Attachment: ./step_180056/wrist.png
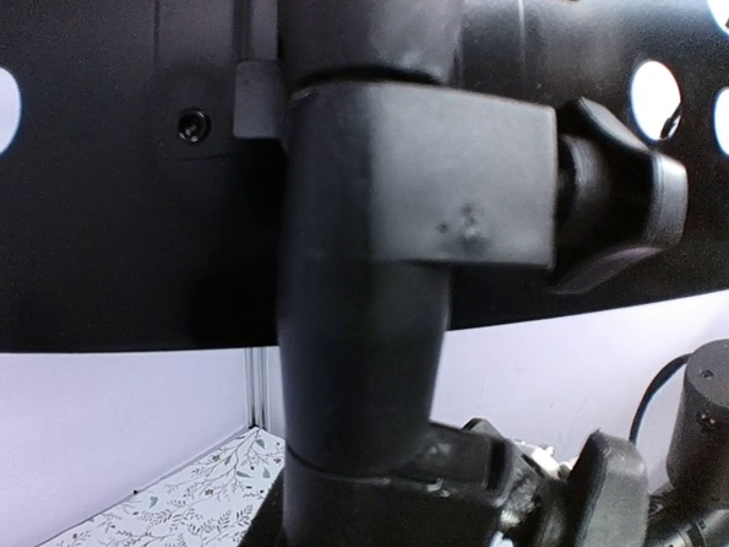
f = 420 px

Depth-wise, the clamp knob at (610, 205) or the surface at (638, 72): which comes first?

the clamp knob at (610, 205)

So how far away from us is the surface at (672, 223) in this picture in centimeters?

4.7 centimeters

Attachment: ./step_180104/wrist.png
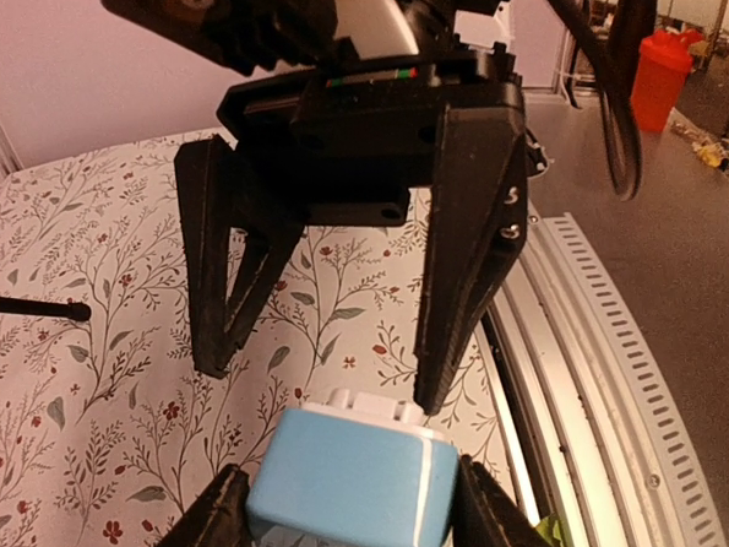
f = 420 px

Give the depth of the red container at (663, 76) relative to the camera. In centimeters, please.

49.7 centimeters

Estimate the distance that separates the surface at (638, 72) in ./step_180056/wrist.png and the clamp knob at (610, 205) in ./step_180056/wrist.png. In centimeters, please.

5.8 centimeters

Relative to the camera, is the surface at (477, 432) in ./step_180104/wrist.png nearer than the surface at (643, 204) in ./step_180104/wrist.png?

yes

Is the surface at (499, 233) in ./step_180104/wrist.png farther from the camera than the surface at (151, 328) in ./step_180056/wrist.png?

yes

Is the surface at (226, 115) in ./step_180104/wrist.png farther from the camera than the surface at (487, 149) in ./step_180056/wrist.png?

yes

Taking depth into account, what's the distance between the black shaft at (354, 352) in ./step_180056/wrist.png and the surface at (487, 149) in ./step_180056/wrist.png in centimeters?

2.6 centimeters

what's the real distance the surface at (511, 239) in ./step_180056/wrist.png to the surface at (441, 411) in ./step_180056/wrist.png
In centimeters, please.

63.9 centimeters

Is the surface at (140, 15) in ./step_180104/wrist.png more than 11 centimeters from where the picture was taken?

no

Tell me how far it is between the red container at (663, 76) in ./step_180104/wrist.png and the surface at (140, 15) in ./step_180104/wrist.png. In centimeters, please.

72.3 centimeters

